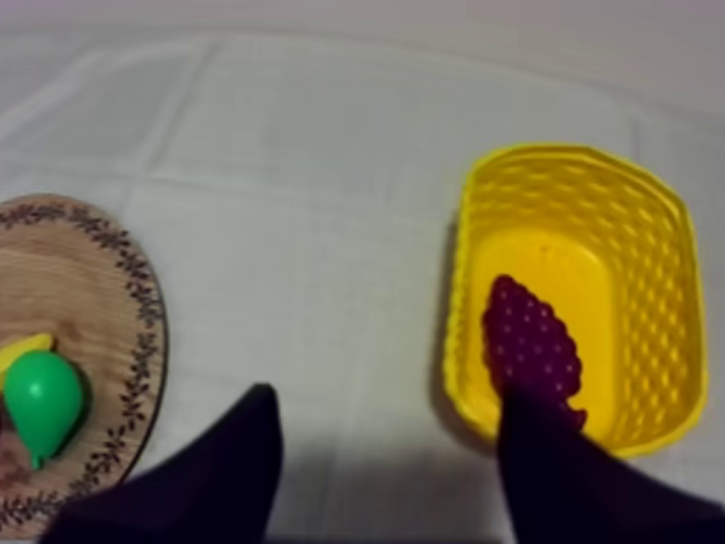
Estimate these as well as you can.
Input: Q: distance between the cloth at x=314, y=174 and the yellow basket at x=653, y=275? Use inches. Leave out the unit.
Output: 11.7
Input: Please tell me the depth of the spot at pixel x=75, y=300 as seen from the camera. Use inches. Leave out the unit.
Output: 17.0
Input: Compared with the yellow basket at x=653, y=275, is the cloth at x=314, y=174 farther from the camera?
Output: Yes.
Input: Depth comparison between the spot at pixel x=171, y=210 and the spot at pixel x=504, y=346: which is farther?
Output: spot at pixel x=171, y=210
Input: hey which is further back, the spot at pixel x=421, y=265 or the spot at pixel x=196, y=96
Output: spot at pixel x=196, y=96
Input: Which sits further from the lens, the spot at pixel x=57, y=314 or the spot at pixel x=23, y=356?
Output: spot at pixel x=57, y=314
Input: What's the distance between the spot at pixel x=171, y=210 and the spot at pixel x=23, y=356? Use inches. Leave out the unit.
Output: 7.2
